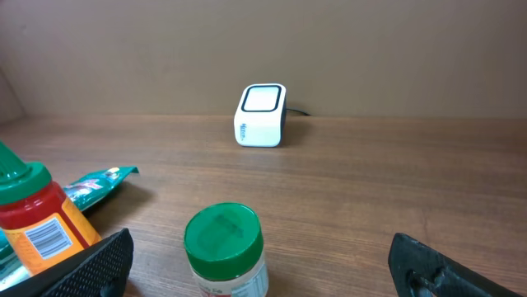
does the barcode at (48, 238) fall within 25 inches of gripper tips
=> yes
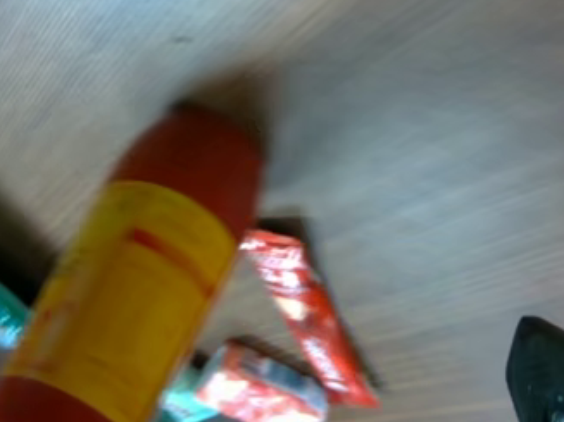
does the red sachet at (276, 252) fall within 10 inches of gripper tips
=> yes
